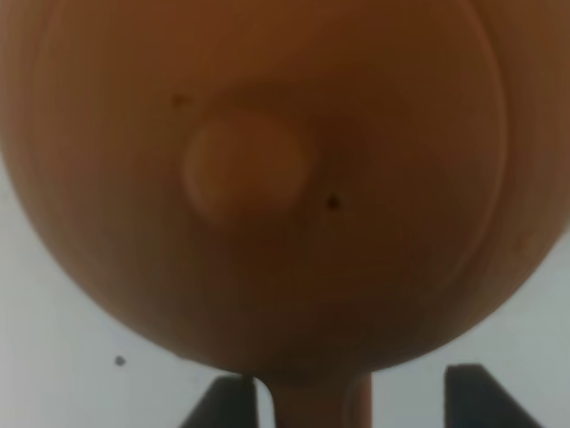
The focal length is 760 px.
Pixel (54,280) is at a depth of 18.5 cm.
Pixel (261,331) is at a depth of 10.3 cm.
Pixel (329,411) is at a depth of 11.1 cm.
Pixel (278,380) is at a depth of 10.8 cm.
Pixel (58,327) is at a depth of 18.9 cm.
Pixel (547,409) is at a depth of 16.7 cm.
